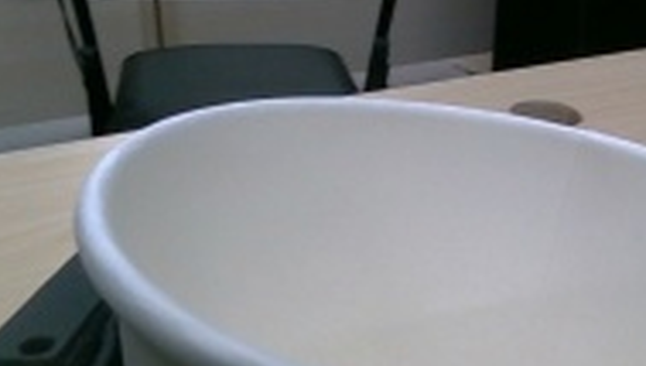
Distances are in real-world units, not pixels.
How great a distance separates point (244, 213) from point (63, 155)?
0.381 meters

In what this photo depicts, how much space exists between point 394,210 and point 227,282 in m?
0.027

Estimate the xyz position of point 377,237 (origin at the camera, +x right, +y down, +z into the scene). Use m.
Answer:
(0.008, 0.008, 0.106)

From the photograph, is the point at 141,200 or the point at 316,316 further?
the point at 316,316

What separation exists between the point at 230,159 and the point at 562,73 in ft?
1.765

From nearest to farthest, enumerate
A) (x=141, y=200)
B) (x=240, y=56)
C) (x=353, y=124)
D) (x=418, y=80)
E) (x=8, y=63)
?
(x=141, y=200)
(x=353, y=124)
(x=240, y=56)
(x=8, y=63)
(x=418, y=80)

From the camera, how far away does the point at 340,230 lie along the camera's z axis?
104 mm

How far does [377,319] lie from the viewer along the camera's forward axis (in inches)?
4.28

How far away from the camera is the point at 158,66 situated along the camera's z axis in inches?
49.75

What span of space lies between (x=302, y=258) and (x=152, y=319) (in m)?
0.047

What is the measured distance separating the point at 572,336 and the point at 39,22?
1.499 m

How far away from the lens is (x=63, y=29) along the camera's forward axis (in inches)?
57.84

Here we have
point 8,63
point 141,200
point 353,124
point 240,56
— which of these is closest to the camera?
point 141,200

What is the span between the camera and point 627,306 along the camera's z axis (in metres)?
0.095

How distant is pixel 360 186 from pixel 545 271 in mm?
30

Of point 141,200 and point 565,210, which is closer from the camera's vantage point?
point 141,200

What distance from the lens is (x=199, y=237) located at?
9.0cm

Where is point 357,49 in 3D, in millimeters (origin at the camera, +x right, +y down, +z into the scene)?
(83, -311, 1751)

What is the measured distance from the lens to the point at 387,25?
3.673ft

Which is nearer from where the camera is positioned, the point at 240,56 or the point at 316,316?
the point at 316,316

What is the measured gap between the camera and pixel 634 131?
0.479 metres

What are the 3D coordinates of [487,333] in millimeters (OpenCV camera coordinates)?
(25, 23, 110)

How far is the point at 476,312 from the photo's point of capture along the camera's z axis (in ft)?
0.362
